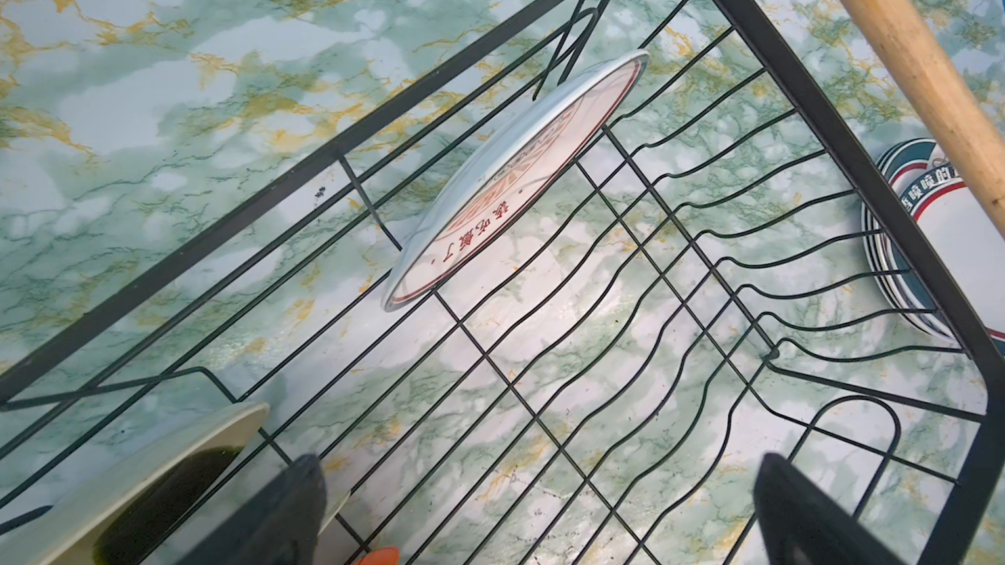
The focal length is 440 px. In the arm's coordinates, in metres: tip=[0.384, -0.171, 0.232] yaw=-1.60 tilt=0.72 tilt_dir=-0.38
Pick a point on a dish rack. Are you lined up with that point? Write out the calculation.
Dish rack: at (643, 299)
Where the gripper would land if it went straight down: (438, 370)
Gap right in the image ~ 0.154 m
Gap up in the image ~ 0.046 m
Image right, in the arm's axes = (cos(yaw), sin(yaw)) = (cos(-1.60), sin(-1.60)) = (-0.029, -1.000)
Image up, in the arm's axes = (-sin(yaw), cos(yaw)) = (1.000, -0.029)
Move = gap right * image right + gap up * image up = 0.154 * (-0.029, -1.000) + 0.046 * (1.000, -0.029) = (0.042, -0.155) m
New position = tip + move = (0.384, -0.171) + (0.042, -0.155) = (0.426, -0.326) m
Length of the move = sqrt(0.042**2 + (-0.155)**2) = 0.161 m
Lined up (within 0.02 m)? 0.161 >= 0.02, so no
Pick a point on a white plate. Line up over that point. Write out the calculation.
White plate: at (69, 535)
Where the gripper would land if it went straight down: (438, 370)
Gap right in the image ~ -0.122 m
Gap up in the image ~ -0.030 m
Image right, in the arm's axes = (cos(yaw), sin(yaw)) = (cos(-1.60), sin(-1.60)) = (-0.029, -1.000)
Image up, in the arm's axes = (-sin(yaw), cos(yaw)) = (1.000, -0.029)
Move = gap right * image right + gap up * image up = -0.122 * (-0.029, -1.000) + (-0.030) * (1.000, -0.029) = (-0.026, 0.123) m
New position = tip + move = (0.384, -0.171) + (-0.026, 0.123) = (0.358, -0.048) m
Length of the move = sqrt((-0.026)**2 + 0.123**2) = 0.126 m
Lined up to begin with (within 0.02 m)? 0.126 >= 0.02, so no
